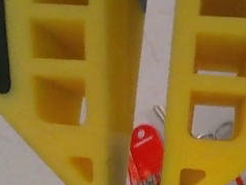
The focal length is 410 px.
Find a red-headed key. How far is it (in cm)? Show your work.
Position in the image: (145, 153)
Endpoints: (144, 180), (148, 123)
Apparent size = √((148 - 144)² + (180 - 123)²) = 57 px
Real size ≈ 3.7 cm
Depth = focal length · real size / apparent size = 410 · 3.7 / 57 = 26.6 cm
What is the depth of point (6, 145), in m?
0.30
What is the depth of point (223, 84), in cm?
7.5
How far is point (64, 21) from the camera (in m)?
0.08
